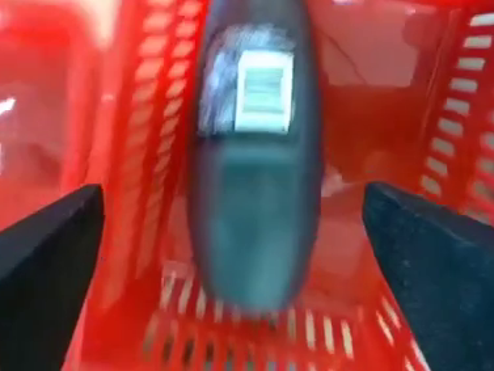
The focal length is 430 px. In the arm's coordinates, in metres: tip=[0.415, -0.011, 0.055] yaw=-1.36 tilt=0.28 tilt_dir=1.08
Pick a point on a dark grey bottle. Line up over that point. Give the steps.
Dark grey bottle: pixel (253, 163)
Spot straight below the gripper: (252, 186)
Offset right in the picture ~ 0.000 m
Offset up in the picture ~ 0.007 m
Picture right, in the arm's axes = (cos(yaw), sin(yaw)) = (cos(-1.36), sin(-1.36)) = (0.209, -0.978)
Picture up, in the arm's axes = (-sin(yaw), cos(yaw)) = (0.978, 0.209)
Move = offset right * picture right + offset up * picture up = 0.000 * (0.209, -0.978) + 0.007 * (0.978, 0.209) = (0.007, 0.001) m
New position = tip + move = (0.415, -0.011) + (0.007, 0.001) = (0.422, -0.010) m
Distance to move = sqrt(0.007**2 + 0.001**2) = 0.007 m
Lined up to begin with (within 0.02 m)? 0.007 < 0.02, so yes
